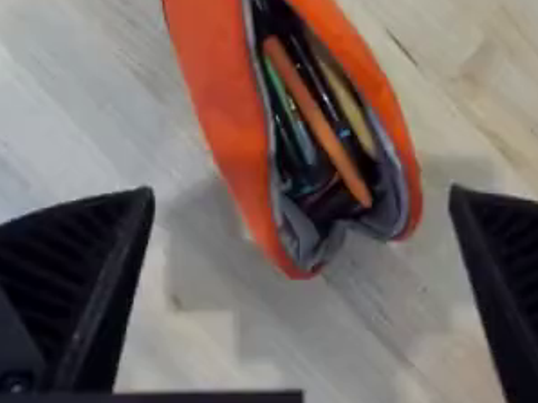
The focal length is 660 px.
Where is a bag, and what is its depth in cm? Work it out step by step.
Pixel: (295, 102)
Endpoints: (192, 98), (353, 29)
Size in pixels = √((353 - 192)² + (98 - 29)²) = 175 px
Physical size ≈ 9.4 cm
Distance = focal length · physical size / size in pixels = 660 · 9.4 / 175 = 35.5 cm
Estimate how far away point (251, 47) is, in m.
0.326
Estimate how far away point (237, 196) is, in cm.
34.6
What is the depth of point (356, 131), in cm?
37.8
